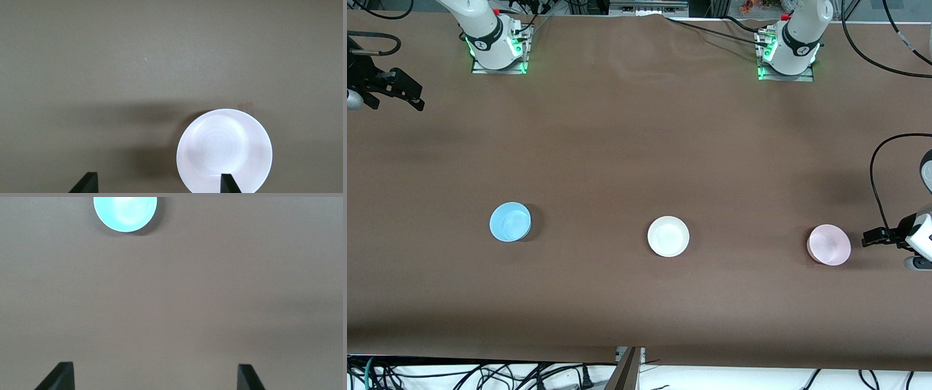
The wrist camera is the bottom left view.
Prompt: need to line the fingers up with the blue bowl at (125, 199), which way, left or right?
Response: left

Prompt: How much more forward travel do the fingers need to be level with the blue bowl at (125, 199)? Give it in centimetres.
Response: 41.1

